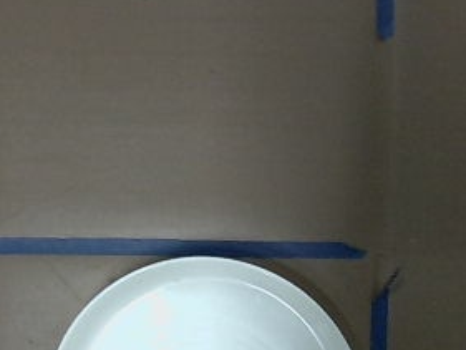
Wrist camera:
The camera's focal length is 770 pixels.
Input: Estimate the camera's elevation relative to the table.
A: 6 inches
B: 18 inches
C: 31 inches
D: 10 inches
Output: B
